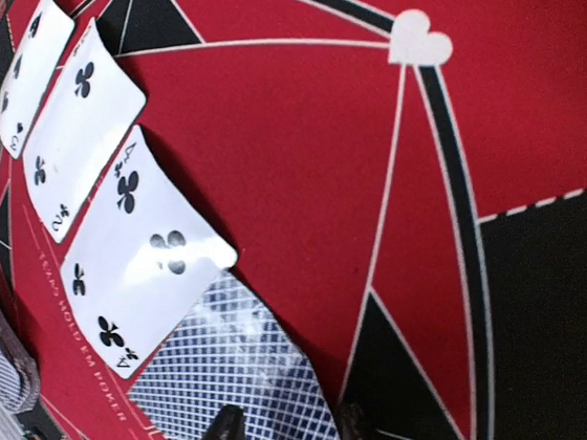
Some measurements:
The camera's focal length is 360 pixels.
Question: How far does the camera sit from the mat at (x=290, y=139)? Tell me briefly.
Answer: Estimated at 9.0 centimeters.

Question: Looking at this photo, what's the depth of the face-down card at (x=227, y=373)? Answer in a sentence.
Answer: I'd say 10.1 centimeters.

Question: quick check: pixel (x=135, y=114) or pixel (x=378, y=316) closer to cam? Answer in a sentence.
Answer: It's pixel (x=378, y=316).

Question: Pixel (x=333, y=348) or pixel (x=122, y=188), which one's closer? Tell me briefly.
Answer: pixel (x=333, y=348)

